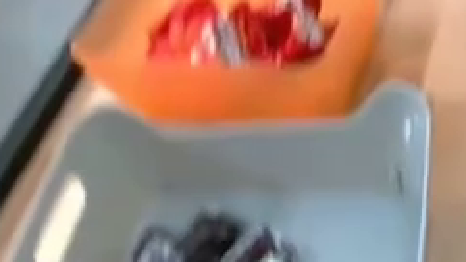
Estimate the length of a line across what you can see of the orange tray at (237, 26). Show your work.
True size: about 20.3 cm
Opposite edges: (77, 34), (379, 20)
Size in the image = sqrt((379 - 77)^2 + (34 - 20)^2) = 302 px
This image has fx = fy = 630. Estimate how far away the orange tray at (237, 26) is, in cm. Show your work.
Distance = focal length * true size / size in the image = 630 * 20.3 / 302 = 42.3 cm
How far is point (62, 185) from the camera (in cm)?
33.4
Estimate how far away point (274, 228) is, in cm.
36.0
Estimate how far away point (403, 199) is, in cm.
34.3
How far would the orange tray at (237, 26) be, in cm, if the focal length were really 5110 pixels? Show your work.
Distance = focal length * true size / size in the image = 5110 * 20.3 / 302 = 343.5 cm
